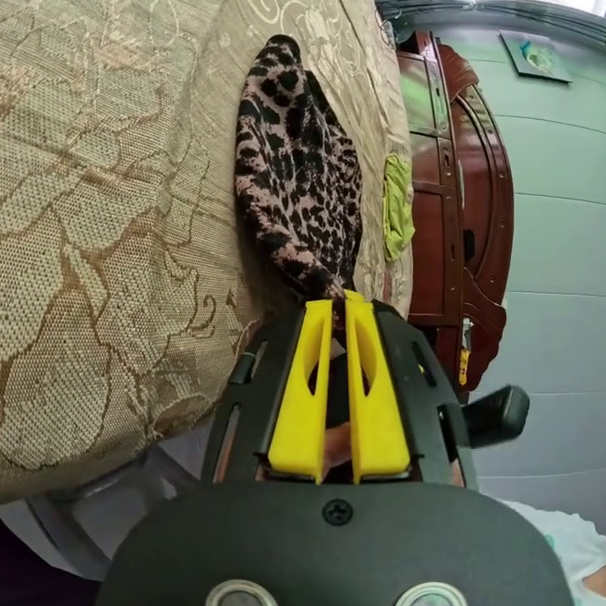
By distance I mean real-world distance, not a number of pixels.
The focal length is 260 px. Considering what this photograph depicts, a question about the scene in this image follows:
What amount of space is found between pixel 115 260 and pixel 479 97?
218.7 cm

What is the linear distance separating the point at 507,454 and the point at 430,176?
1824 mm

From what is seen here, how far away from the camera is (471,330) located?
1226mm

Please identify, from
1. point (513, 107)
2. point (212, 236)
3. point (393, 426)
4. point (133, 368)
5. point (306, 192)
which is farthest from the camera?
point (513, 107)

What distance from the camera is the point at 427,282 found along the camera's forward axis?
3.917 ft

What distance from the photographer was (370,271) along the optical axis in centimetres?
73.2

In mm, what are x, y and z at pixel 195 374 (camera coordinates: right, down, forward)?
(-87, 56, 197)

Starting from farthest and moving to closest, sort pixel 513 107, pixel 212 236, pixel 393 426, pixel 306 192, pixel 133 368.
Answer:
pixel 513 107 → pixel 306 192 → pixel 212 236 → pixel 133 368 → pixel 393 426

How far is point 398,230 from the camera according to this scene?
3.262 ft

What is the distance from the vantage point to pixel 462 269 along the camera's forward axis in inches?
46.13

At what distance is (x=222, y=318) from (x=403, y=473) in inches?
7.60

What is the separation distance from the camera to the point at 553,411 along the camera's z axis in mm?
1076

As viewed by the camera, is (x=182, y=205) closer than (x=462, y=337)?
Yes

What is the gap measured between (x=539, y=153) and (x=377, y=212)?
1.446 m

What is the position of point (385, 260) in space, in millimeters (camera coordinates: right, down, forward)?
(320, -169, 978)

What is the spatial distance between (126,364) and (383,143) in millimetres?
1199

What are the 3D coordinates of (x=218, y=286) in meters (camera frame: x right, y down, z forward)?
(-0.072, -0.014, 0.219)

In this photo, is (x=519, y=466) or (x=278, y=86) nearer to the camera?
(x=278, y=86)

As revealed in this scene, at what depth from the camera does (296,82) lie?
267 mm

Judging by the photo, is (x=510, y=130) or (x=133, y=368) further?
(x=510, y=130)

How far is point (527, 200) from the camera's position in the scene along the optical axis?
3.797 feet

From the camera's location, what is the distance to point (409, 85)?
4.005ft

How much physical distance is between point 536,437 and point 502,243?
1301 mm
